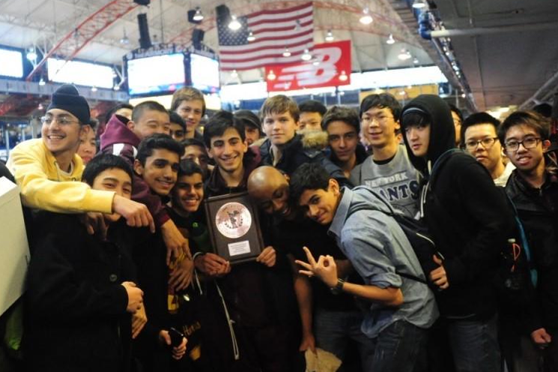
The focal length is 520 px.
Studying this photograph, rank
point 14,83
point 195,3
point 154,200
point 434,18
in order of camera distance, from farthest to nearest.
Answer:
1. point 195,3
2. point 14,83
3. point 434,18
4. point 154,200

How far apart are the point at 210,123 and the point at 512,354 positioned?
2.23m

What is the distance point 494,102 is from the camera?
20619 millimetres

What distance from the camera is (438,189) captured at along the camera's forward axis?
2.74 meters

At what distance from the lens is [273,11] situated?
17.1 m

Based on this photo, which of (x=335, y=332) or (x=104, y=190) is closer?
(x=104, y=190)

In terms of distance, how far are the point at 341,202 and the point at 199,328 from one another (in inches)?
43.1

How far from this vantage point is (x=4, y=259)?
1.96m

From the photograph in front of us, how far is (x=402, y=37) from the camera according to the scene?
2846 cm

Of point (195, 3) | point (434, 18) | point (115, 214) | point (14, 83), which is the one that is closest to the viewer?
point (115, 214)

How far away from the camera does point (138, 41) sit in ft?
91.6

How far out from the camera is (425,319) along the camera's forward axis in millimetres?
2590

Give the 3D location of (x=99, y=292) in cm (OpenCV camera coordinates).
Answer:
(-71, 43, 204)

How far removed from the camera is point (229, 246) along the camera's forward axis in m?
2.88

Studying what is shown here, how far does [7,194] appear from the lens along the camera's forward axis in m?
1.97

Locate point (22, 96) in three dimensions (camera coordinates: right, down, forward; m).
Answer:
(-11.75, -4.11, 23.44)

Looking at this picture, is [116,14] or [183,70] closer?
[183,70]

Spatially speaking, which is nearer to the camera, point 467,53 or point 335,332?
point 335,332

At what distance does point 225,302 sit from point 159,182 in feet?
2.58

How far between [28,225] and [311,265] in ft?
4.39

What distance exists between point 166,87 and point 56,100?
13.2 m

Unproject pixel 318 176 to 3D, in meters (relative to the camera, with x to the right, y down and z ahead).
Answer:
(0.20, -0.05, 2.69)

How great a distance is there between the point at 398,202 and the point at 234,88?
28938 millimetres
